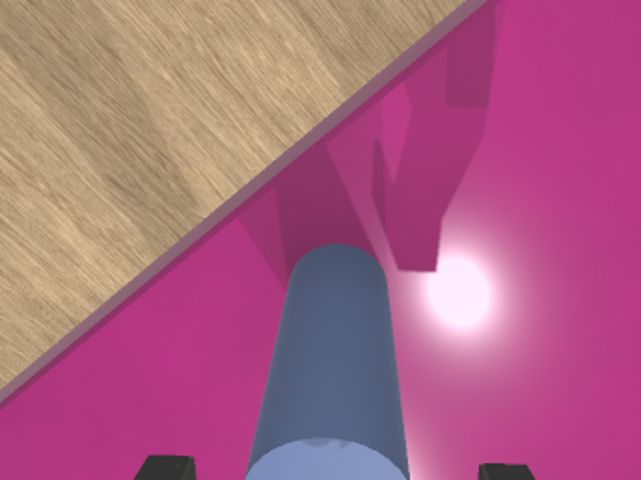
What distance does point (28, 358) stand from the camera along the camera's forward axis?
100.3 cm

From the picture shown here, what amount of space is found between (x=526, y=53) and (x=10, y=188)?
915mm

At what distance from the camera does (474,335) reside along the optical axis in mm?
166

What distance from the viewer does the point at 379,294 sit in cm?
13.9

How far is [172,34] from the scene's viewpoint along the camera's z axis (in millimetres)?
732

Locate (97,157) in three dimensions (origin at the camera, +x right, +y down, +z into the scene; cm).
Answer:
(-35.1, -13.2, 82.0)

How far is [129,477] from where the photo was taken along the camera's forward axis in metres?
0.202

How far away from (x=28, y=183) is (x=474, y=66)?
0.881 metres

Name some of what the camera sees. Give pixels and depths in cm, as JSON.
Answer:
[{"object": "cylinder", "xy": [330, 415], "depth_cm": 9.4}]

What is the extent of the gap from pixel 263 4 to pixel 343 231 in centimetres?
64.9

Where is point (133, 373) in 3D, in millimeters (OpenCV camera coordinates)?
(-63, 44, 181)

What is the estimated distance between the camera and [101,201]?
0.854 m

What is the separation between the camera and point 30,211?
869mm

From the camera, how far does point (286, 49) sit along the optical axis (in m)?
0.732
